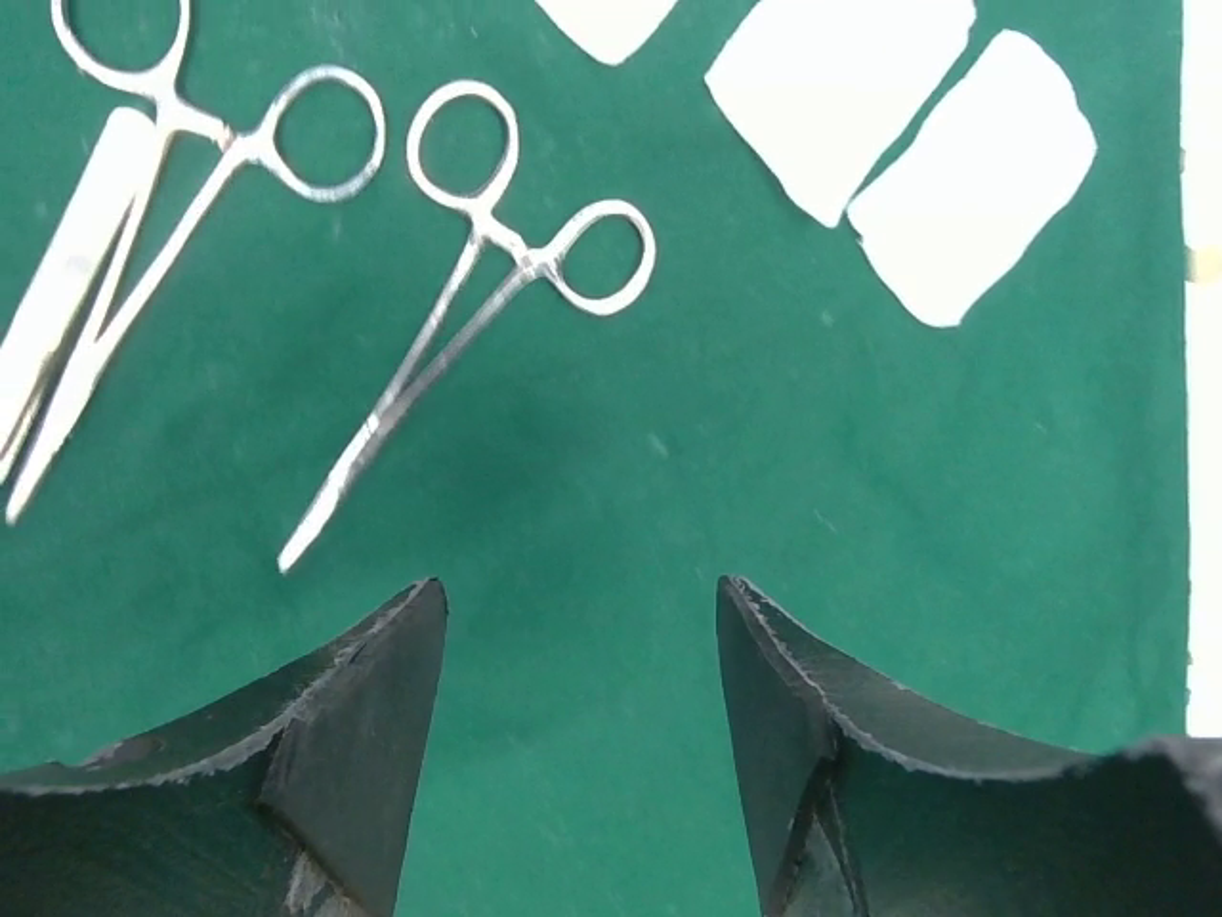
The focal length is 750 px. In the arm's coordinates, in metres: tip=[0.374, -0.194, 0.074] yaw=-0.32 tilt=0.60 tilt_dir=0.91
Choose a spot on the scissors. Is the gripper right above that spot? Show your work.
Scissors: pixel (531, 262)
Spot straight below the gripper: (540, 494)
Gap right in the image: about -0.001 m
Gap up in the image: about 0.062 m
Image right, in the arm's axes = (cos(yaw), sin(yaw)) = (cos(-0.32), sin(-0.32)) = (0.949, -0.315)
Image up, in the arm's axes = (-sin(yaw), cos(yaw)) = (0.315, 0.949)
Move = gap right * image right + gap up * image up = -0.001 * (0.949, -0.315) + 0.062 * (0.315, 0.949) = (0.019, 0.059) m
Target = tip + move = (0.374, -0.194) + (0.019, 0.059) = (0.393, -0.135) m
Length of the move = sqrt(0.019^2 + 0.059^2) = 0.062 m
Lined up (within 0.02 m)? 0.062 >= 0.02, so no
